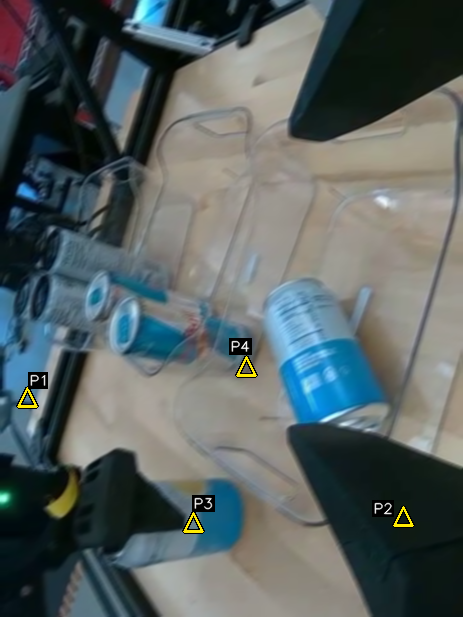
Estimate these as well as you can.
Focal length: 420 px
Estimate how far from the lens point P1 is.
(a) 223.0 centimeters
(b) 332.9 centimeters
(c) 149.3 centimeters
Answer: (b) 332.9 centimeters
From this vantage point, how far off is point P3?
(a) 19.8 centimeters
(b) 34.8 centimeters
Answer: (b) 34.8 centimeters
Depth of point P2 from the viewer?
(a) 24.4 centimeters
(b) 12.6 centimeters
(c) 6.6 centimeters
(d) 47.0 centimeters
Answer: (c) 6.6 centimeters
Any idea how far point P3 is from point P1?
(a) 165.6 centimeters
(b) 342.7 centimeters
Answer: (b) 342.7 centimeters
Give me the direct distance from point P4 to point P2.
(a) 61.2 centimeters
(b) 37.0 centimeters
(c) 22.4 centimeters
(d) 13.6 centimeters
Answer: (b) 37.0 centimeters
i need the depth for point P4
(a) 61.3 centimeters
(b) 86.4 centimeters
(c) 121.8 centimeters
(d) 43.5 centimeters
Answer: (d) 43.5 centimeters
